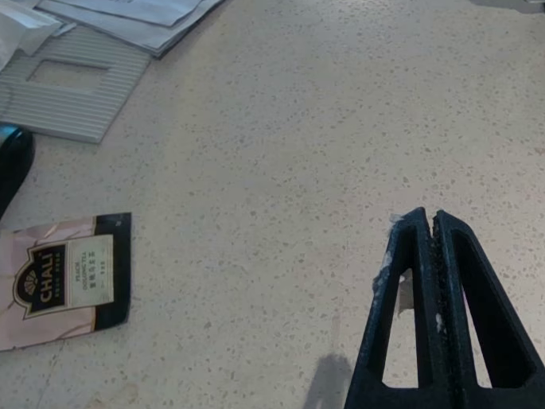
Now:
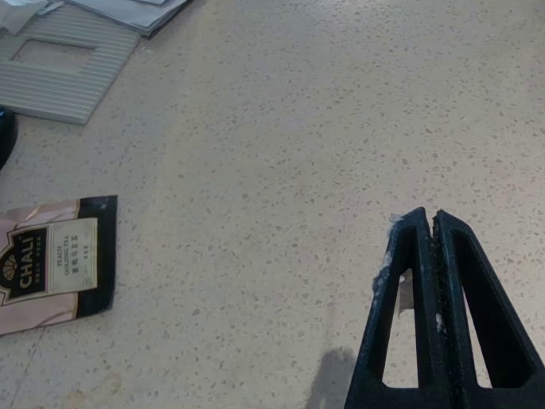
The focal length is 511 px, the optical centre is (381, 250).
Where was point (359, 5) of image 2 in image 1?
[361, 27]
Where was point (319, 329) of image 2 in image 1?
[325, 342]
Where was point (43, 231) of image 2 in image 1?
[62, 247]
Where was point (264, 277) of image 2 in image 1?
[272, 291]
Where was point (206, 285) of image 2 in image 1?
[217, 299]
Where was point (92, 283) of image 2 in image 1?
[109, 298]
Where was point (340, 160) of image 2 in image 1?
[344, 178]
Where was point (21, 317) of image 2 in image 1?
[42, 330]
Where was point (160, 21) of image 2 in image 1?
[170, 43]
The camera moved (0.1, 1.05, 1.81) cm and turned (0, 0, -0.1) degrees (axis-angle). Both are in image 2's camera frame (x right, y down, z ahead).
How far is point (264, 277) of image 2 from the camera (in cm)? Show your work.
Match in image 1: (272, 291)
Lens distortion: small
Corrected for the turn = (272, 291) rotated by (0, 0, 0.1) degrees = (272, 291)
Parallax in y = 291 - 277 = 14 px
Pixels from centre = 291 - 250 = 41 px
Depth = (focal length * move down - pixels from centre * move ahead) / parallax = (511 * 1.05 - 41 * 1.81) / 14 = (536.55 - 74.21) / 14 = 462.34 / 14 = 33.0 cm
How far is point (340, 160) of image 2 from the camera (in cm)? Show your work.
Match in image 1: (344, 178)
Lens distortion: small
Corrected for the turn = (344, 178) rotated by (0, 0, 0.1) degrees = (344, 178)
Parallax in y = 178 - 160 = 18 px
Pixels from centre = 178 - 250 = -72 px
Depth = (focal length * move down - pixels from centre * move ahead) / parallax = (511 * 1.05 - (-72) * 1.81) / 18 = (536.55 - (-130.32)) / 18 = 666.87 / 18 = 37.0 cm
